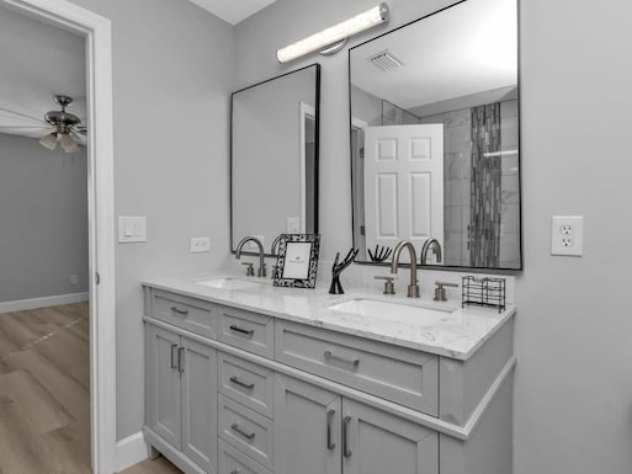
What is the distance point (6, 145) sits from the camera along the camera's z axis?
4.87 m

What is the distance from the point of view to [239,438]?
1364mm

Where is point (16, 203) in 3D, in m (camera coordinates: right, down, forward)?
(-3.98, -0.44, 4.95)

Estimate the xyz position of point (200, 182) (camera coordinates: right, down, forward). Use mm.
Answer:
(-657, -307, 2117)

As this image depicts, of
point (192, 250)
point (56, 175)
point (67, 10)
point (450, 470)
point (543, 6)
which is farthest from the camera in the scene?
point (56, 175)

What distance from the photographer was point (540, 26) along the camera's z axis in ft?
4.15

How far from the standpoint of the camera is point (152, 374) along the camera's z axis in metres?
1.80

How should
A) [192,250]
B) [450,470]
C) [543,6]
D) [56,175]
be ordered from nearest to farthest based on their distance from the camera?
[450,470]
[543,6]
[192,250]
[56,175]

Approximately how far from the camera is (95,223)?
5.56 feet

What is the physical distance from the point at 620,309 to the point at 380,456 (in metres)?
0.86

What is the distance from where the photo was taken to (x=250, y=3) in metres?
2.07

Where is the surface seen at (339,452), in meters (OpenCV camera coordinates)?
(0.07, 0.63, 1.08)

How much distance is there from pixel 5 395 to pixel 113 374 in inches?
57.1

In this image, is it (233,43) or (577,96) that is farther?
(233,43)

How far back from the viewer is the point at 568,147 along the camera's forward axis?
1218 millimetres

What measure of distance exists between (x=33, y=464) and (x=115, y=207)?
1.30m

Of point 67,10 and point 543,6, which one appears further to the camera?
point 67,10

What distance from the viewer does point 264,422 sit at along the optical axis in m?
1.28

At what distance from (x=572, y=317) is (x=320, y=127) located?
1.31 m

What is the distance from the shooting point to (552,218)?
1.25 m

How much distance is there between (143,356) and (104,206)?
0.76 m

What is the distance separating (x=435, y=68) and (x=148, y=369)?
1.89m

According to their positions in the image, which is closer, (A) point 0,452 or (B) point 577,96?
(B) point 577,96
